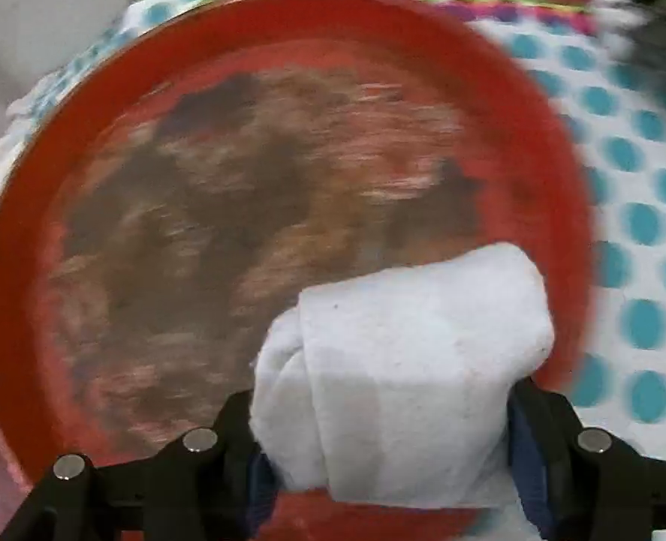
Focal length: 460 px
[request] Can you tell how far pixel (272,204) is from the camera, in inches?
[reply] 9.1 in
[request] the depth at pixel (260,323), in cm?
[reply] 20.7 cm
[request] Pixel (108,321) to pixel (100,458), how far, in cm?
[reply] 7.1 cm
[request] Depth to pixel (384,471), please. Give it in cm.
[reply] 8.5 cm
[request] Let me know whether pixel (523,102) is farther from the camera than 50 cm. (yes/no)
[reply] No
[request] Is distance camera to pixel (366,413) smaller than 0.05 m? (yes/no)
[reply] No
